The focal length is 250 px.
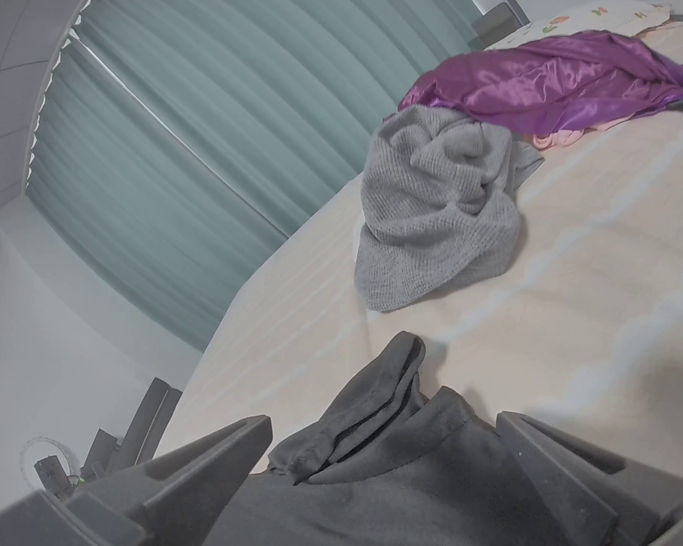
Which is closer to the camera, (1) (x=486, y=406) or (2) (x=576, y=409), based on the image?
(2) (x=576, y=409)

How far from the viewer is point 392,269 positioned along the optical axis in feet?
0.68

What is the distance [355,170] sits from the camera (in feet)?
4.49

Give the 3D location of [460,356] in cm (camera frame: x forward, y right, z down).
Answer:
(13.1, 7.0, 4.9)

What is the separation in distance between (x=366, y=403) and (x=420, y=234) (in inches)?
4.65

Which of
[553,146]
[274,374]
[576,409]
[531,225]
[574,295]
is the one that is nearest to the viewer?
[576,409]

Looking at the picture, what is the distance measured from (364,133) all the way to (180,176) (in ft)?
3.89

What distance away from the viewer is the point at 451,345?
14.2 cm

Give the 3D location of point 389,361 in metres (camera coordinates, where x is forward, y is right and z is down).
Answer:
(0.145, 0.029, 0.054)

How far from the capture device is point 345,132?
1267 millimetres

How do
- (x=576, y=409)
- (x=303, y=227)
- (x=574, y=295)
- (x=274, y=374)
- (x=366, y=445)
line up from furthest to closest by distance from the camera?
(x=303, y=227)
(x=274, y=374)
(x=366, y=445)
(x=574, y=295)
(x=576, y=409)

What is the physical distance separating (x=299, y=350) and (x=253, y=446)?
228 millimetres

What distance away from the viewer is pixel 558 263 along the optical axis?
116 millimetres

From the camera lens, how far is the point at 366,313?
0.797ft

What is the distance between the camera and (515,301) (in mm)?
125

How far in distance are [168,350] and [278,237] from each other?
5.691ft

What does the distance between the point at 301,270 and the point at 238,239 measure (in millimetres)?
1264

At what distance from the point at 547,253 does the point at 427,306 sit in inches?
3.72

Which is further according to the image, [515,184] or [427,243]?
[515,184]

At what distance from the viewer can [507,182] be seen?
0.601 ft

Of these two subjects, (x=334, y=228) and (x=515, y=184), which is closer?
(x=515, y=184)

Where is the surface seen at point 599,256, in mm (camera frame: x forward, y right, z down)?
(97, 146, -13)

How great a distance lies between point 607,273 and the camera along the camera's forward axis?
0.288 feet
